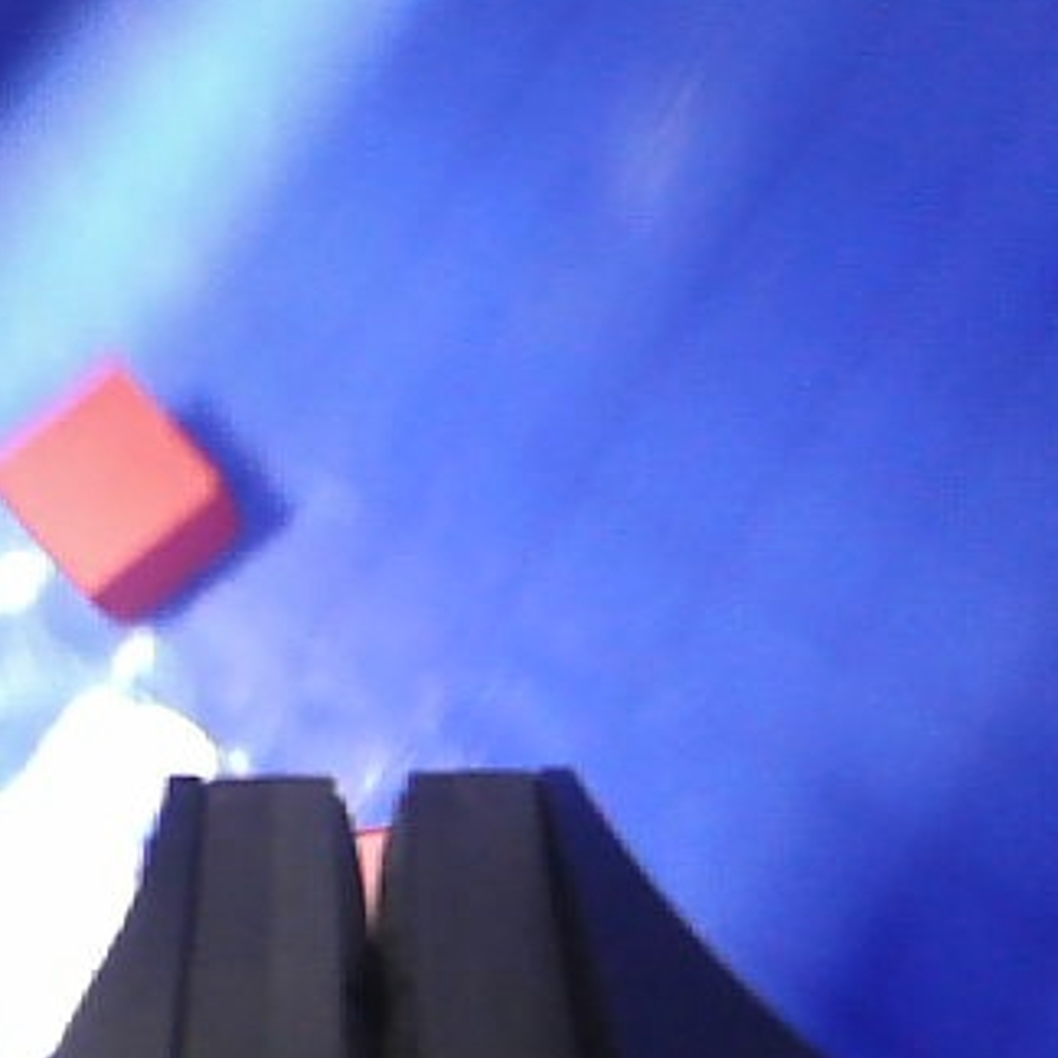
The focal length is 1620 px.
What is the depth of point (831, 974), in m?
0.322
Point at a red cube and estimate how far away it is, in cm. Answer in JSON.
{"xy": [115, 491], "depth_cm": 32.9}
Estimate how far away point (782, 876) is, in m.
0.330
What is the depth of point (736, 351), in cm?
37.1
